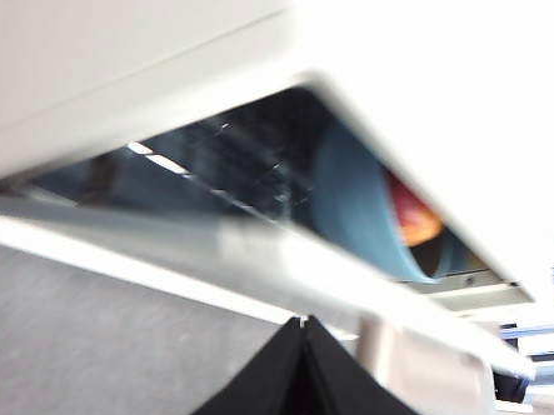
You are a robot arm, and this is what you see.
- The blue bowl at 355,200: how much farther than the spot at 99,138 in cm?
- 14.6 cm
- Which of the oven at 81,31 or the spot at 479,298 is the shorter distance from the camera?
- the oven at 81,31
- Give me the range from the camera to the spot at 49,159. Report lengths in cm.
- 17.6 cm
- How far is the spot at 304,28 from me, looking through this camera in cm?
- 12.8 cm
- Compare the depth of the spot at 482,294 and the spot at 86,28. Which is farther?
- the spot at 482,294
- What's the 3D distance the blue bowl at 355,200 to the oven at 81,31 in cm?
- 17.7 cm
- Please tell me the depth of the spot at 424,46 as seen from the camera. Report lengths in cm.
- 20.9 cm
